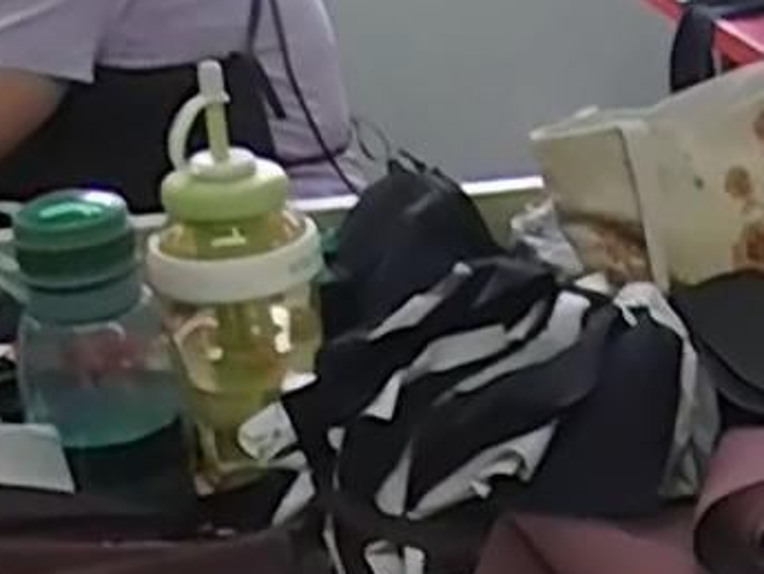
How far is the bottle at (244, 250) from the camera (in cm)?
84.0
